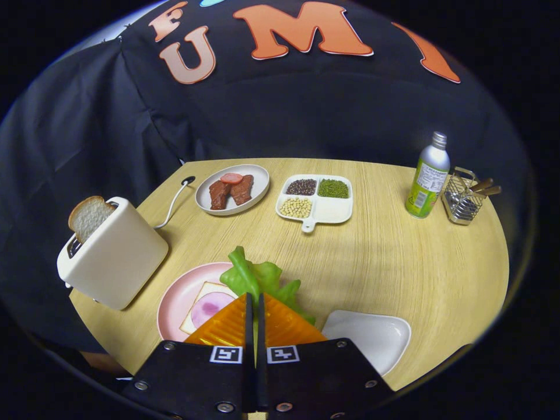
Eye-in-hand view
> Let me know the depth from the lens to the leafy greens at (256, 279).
15.5 centimeters.
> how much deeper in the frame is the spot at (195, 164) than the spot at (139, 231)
46.8 centimeters.
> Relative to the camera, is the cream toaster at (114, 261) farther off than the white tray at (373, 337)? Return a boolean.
True
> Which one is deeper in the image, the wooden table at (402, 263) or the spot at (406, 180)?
The spot at (406, 180).
